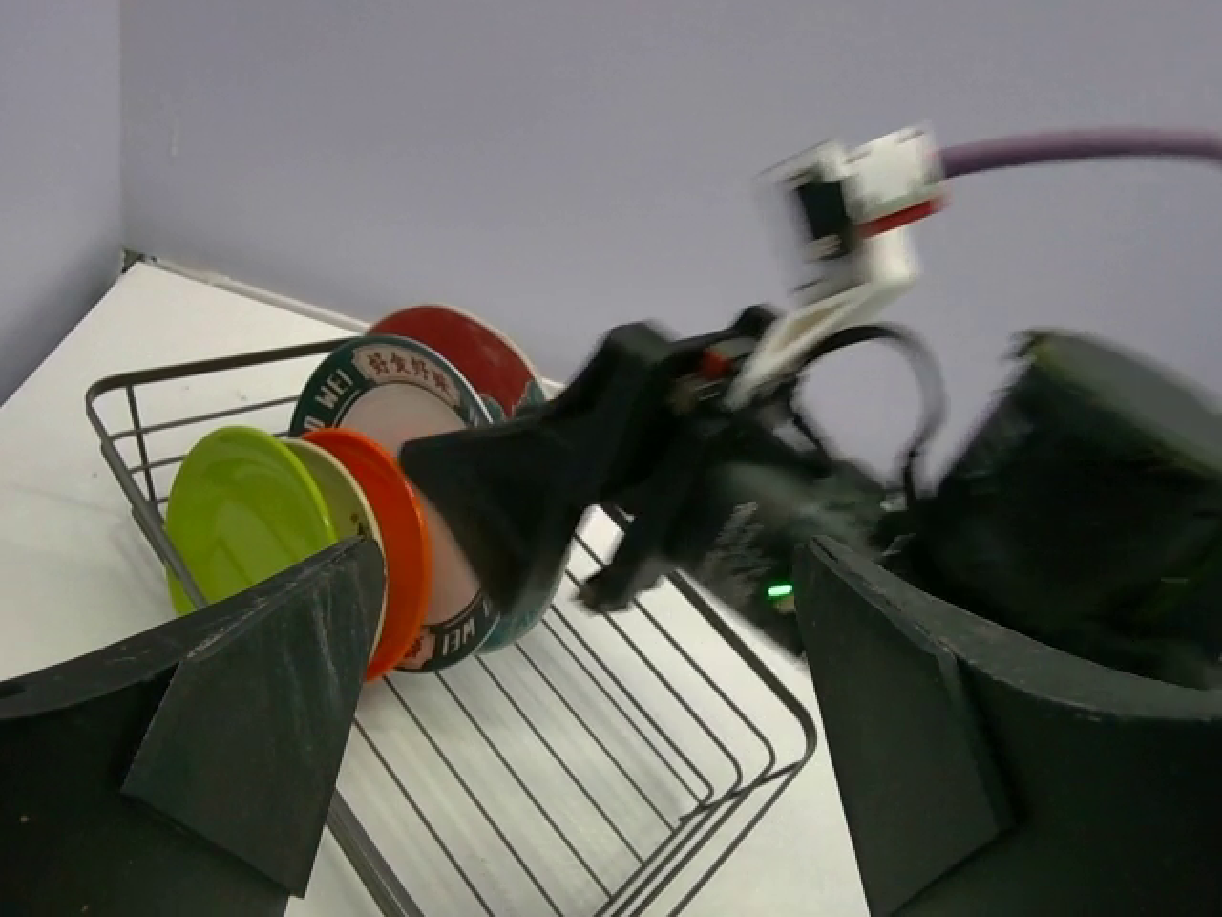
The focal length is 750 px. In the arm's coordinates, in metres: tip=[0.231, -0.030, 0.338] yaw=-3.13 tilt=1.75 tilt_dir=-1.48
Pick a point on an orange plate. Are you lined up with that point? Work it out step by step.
Orange plate: at (388, 491)
Going straight down, the gripper lands: below the image
Offset right in the image ≈ -0.046 m
Offset up in the image ≈ 0.199 m
Image right, in the arm's axes = (cos(yaw), sin(yaw)) = (cos(-3.13), sin(-3.13)) = (-1.000, -0.012)
Image up, in the arm's axes = (-sin(yaw), cos(yaw)) = (0.012, -1.000)
Move = offset right · image right + offset up · image up = -0.046 · (-1.000, -0.012) + 0.199 · (0.012, -1.000) = (0.048, -0.198) m
Goal = tip + move = (0.231, -0.030) + (0.048, -0.198) = (0.279, -0.228) m
Distance to move = √(0.048² + (-0.198)²) = 0.204 m
Lined up (within 0.02 m)? 0.204 ≥ 0.02, so no
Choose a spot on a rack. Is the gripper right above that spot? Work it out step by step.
Rack: at (583, 768)
Going straight down, the gripper lands: below the image
Offset right in the image ≈ 0.122 m
Offset up in the image ≈ 0.141 m
Image right, in the arm's axes = (cos(yaw), sin(yaw)) = (cos(-3.13), sin(-3.13)) = (-1.000, -0.012)
Image up, in the arm's axes = (-sin(yaw), cos(yaw)) = (0.012, -1.000)
Move = offset right · image right + offset up · image up = 0.122 · (-1.000, -0.012) + 0.141 · (0.012, -1.000) = (-0.120, -0.142) m
Goal = tip + move = (0.231, -0.030) + (-0.120, -0.142) = (0.111, -0.172) m
Distance to move = √((-0.120)² + (-0.142)²) = 0.186 m
Lined up (within 0.02 m)? 0.186 ≥ 0.02, so no
